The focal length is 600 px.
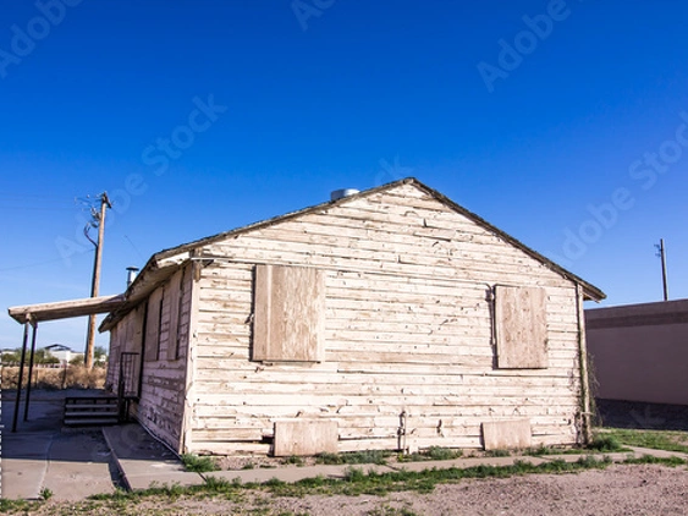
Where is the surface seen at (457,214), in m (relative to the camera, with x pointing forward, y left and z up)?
(11.87, -2.27, 0.86)

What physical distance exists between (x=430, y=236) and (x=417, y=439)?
377 centimetres

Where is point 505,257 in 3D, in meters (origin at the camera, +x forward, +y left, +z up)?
(12.08, -3.27, 0.01)

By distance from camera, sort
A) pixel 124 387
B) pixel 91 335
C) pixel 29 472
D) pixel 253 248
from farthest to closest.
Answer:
pixel 91 335
pixel 124 387
pixel 253 248
pixel 29 472

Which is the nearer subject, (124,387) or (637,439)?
(637,439)

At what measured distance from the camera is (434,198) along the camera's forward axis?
38.5ft

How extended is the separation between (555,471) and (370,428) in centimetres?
304

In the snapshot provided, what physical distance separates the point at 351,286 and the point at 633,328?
16.6 m

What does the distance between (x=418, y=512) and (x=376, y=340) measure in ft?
14.3

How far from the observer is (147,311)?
49.3 ft

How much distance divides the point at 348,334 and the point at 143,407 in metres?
6.42

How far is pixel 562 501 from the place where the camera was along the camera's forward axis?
284 inches

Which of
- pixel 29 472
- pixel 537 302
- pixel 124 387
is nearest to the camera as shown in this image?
pixel 29 472

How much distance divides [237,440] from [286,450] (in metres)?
0.81

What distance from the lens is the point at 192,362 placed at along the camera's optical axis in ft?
30.6

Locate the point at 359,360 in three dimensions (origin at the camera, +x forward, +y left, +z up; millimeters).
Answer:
(10398, -278, -1782)

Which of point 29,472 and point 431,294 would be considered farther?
point 431,294

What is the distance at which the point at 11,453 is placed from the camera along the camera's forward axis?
1022 centimetres

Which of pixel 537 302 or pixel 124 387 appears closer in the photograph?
pixel 537 302

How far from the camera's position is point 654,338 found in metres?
21.8

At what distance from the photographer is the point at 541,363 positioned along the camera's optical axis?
1182 cm

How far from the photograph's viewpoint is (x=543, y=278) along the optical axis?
1236 cm

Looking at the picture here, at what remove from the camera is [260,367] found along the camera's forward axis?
9.70m
